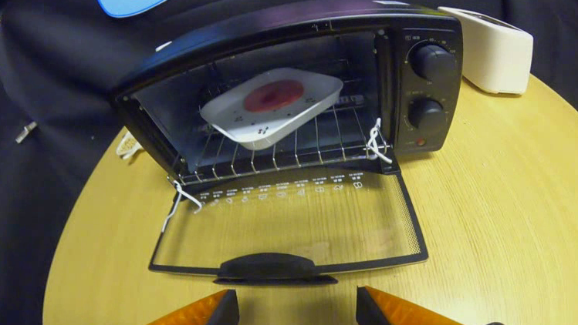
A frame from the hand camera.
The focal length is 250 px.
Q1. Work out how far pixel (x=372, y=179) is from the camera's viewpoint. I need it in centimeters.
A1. 26.4 cm from the camera.

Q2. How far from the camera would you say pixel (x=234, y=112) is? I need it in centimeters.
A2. It's 29.0 cm away.

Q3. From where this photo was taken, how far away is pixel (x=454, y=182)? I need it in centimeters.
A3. Its depth is about 23.4 cm.

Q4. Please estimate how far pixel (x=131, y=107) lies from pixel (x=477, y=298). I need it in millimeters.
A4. Estimated: 379 mm.

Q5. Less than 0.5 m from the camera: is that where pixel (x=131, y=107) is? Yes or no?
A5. Yes

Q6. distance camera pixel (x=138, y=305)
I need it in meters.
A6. Close to 0.204 m.

